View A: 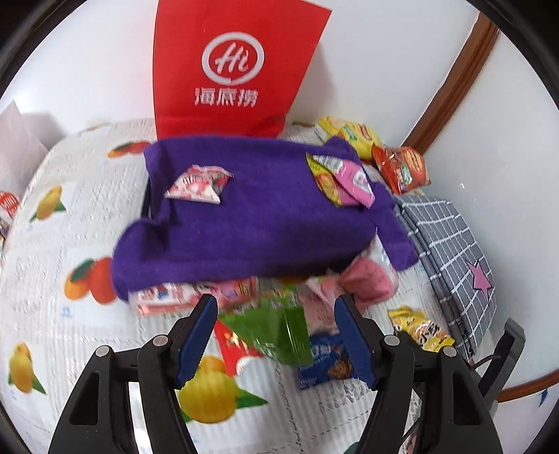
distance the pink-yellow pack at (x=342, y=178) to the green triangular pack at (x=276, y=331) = 0.207 m
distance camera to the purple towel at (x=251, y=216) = 0.254 m
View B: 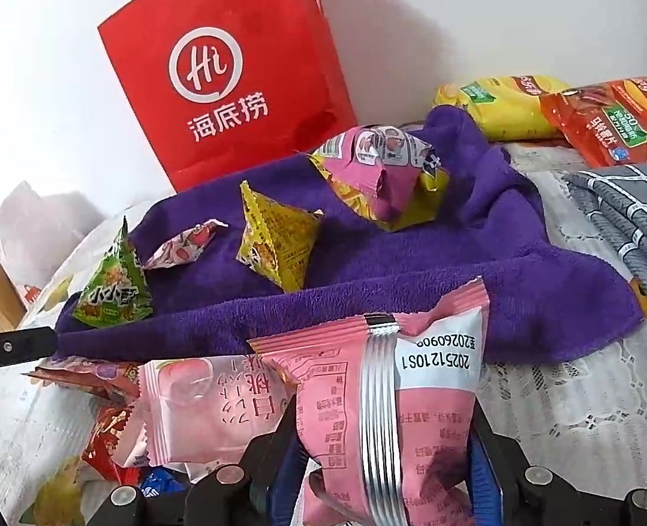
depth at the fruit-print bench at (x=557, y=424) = 0.107 m
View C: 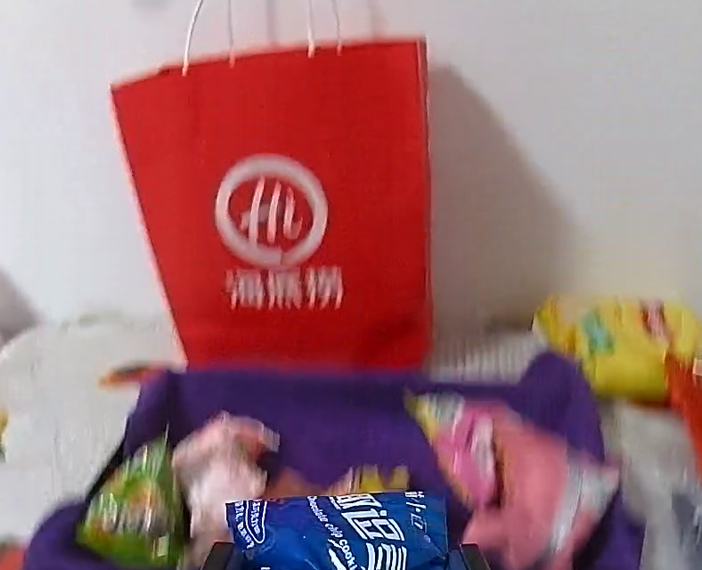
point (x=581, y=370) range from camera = 0.374 m
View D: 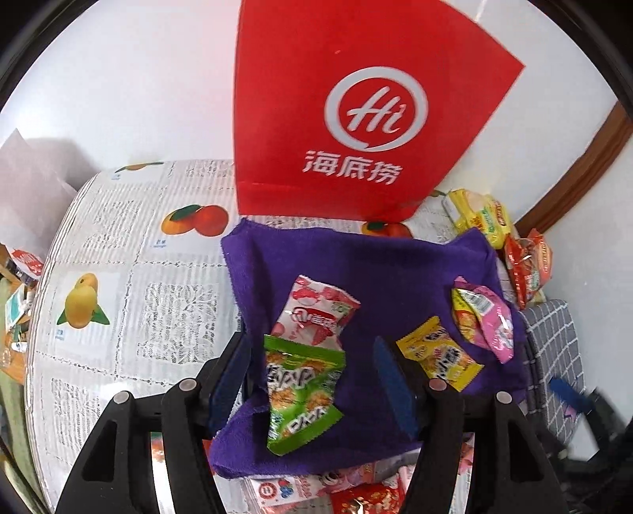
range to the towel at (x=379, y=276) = 0.258 m
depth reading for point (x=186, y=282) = 0.217 m
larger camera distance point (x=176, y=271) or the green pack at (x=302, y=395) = point (x=176, y=271)
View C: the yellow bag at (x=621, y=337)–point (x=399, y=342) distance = 0.186 m
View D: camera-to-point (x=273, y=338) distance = 0.187 m
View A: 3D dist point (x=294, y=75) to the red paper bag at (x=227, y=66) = 0.102 m
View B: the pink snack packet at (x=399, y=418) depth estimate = 0.080 m
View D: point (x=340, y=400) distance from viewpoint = 0.192 m
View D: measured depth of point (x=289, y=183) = 0.230 m
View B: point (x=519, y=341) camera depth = 0.131 m
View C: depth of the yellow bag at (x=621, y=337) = 0.413 m
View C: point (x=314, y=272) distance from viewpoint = 0.424 m
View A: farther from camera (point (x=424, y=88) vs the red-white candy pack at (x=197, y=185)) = point (x=424, y=88)
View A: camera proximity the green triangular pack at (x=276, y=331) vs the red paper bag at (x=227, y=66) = the green triangular pack
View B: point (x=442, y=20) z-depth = 0.362 m
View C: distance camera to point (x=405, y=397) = 0.396 m
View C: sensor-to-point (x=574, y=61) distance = 0.426 m
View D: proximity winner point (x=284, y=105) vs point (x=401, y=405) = point (x=401, y=405)
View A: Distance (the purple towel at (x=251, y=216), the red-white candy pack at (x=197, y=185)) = 0.076 m
